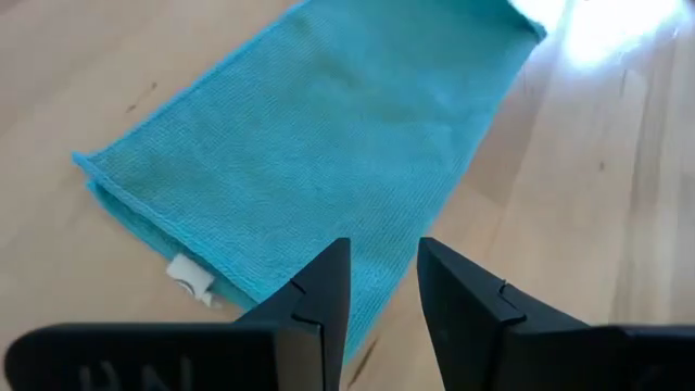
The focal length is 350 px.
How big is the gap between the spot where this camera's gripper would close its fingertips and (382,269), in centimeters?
8.1

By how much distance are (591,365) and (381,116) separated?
0.635ft

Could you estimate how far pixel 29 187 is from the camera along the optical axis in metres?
0.15

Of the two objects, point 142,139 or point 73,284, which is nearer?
point 73,284

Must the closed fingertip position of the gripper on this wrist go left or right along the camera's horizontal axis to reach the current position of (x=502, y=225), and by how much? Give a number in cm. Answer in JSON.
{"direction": "right", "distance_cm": 8.7}

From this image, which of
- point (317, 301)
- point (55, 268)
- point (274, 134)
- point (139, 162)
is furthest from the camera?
point (274, 134)

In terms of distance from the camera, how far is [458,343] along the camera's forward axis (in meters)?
0.07

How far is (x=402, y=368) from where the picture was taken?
0.580 feet

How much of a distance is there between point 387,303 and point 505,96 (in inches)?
7.28

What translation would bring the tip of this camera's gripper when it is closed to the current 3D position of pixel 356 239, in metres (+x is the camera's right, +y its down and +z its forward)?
(-0.007, 0.003, 0.079)

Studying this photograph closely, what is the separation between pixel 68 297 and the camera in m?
0.14

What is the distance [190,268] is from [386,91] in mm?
154

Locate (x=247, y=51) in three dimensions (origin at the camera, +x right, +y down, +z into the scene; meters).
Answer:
(-0.061, -0.087, 0.206)

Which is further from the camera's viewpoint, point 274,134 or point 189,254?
point 274,134

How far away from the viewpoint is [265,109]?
0.653ft

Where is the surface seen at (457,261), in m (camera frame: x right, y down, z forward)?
(0.027, 0.016, 0.088)

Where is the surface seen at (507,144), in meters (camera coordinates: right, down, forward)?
(0.112, -0.038, 0.250)

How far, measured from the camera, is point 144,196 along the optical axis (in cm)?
16.4

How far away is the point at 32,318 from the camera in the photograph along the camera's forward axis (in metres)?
0.14

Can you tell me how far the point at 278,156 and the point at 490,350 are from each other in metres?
0.15

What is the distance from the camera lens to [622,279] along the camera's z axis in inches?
9.56

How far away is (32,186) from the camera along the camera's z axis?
15.3 cm

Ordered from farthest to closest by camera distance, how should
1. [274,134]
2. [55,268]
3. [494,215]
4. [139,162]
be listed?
[494,215] > [274,134] > [139,162] > [55,268]

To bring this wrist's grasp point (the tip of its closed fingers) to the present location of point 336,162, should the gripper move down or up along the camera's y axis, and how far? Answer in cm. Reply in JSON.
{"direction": "up", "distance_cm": 4.0}

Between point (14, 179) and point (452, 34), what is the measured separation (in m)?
0.27

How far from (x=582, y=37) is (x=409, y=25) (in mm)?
191

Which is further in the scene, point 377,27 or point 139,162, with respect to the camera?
point 377,27
